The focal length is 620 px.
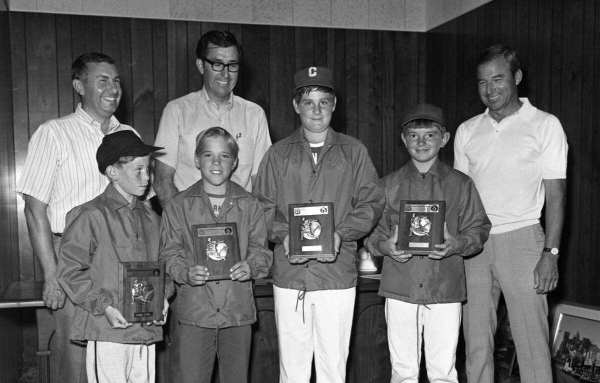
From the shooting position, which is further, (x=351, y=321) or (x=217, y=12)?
(x=217, y=12)

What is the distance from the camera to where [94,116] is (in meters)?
3.26

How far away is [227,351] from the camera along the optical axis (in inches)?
118

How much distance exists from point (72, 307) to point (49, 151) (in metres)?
0.78

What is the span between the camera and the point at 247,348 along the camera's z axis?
301 centimetres

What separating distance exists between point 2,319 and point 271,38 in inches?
132

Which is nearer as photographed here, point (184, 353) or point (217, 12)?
point (184, 353)

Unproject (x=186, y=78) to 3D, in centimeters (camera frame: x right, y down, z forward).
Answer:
(-104, -103, 562)

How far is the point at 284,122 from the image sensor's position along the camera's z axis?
5.88 m

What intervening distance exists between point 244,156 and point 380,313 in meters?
1.26

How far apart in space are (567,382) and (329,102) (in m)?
2.31

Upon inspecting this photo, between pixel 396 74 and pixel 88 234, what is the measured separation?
4149 millimetres

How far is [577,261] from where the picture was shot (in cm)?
417

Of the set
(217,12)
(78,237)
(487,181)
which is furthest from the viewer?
(217,12)

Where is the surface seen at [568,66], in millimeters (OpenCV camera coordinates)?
(1822, -844, 4180)

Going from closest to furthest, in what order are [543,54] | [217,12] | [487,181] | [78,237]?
[78,237] < [487,181] < [543,54] < [217,12]

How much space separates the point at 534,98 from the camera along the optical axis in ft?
14.9

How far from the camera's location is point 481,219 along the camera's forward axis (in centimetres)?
313

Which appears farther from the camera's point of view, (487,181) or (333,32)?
(333,32)

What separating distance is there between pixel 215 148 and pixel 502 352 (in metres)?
2.78

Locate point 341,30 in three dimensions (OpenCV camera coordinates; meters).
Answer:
(0.41, -1.57, 6.01)

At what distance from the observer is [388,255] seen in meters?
3.10

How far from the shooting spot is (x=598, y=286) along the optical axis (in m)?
3.97
